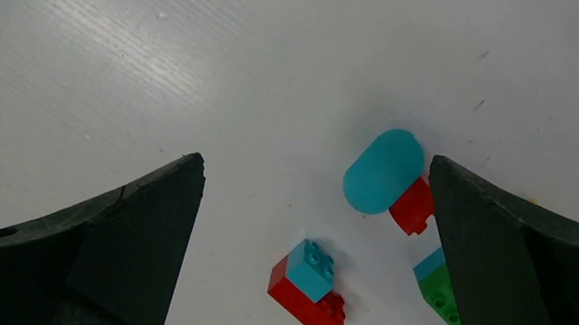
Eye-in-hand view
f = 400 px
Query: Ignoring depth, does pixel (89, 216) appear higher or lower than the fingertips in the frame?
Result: In the frame, pixel (89, 216) appears lower than the fingertips.
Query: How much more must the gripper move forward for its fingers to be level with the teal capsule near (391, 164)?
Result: 6.3 centimetres more.
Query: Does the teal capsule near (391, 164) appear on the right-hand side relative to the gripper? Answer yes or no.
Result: Yes
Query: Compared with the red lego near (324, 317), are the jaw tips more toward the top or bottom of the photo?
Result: The jaw tips are closer to the top edge than the red lego near (324, 317).
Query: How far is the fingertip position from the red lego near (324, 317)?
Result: Looks like 19.5 centimetres.
